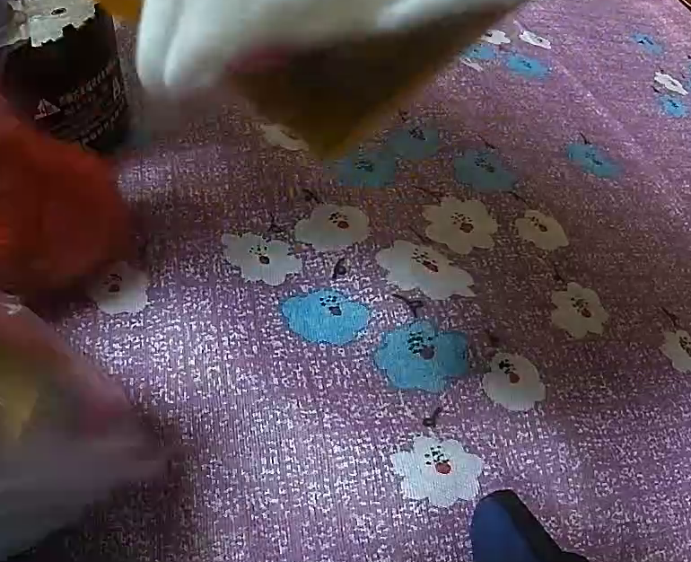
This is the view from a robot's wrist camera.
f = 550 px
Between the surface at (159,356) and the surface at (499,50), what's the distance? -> Approximately 22.3 centimetres.
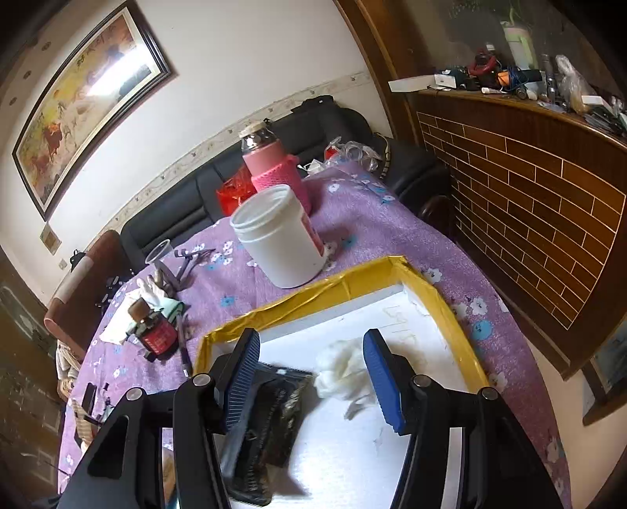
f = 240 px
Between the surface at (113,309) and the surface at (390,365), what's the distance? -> Approximately 82.2 centimetres.
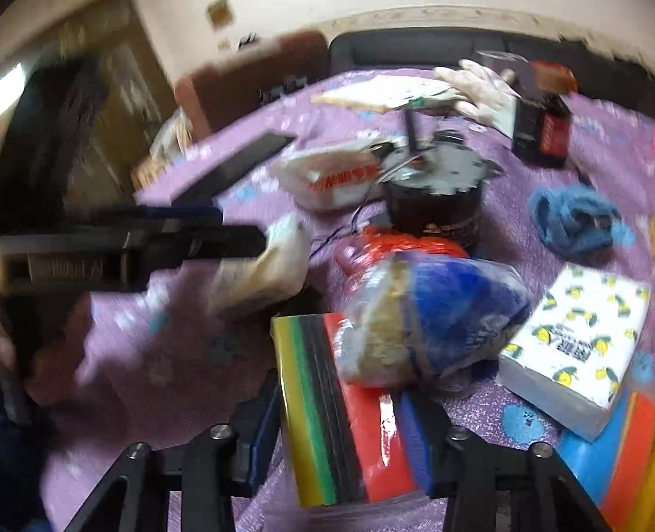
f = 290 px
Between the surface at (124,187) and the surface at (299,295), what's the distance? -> Approximately 339.5 centimetres.
